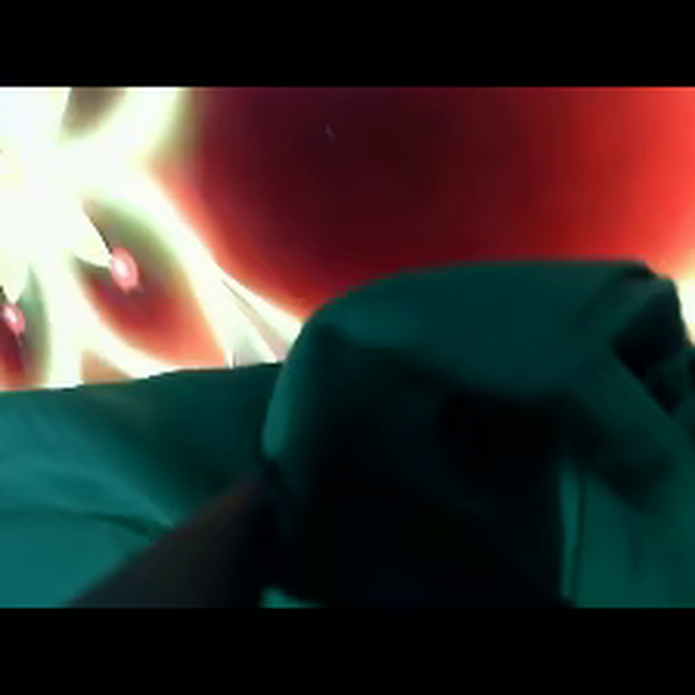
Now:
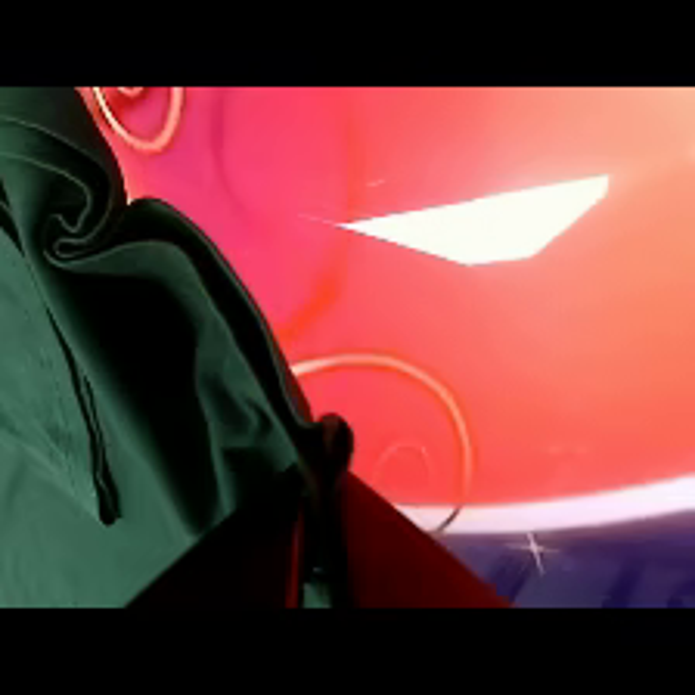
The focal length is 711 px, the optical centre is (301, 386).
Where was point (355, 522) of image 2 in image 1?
on the gripper
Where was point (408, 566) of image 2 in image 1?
on the gripper
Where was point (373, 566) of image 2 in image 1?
on the gripper
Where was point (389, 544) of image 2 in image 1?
on the gripper
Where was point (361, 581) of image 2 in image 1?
on the gripper
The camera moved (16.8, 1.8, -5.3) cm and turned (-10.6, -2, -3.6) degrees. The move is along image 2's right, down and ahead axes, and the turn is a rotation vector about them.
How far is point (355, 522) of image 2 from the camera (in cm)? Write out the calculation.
Same point in image 1: it moves with the camera, so can't triangulate
Depth ≈ 12.9 cm
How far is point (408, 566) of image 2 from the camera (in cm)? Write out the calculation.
Same point in image 1: it moves with the camera, so can't triangulate
Depth ≈ 11.1 cm
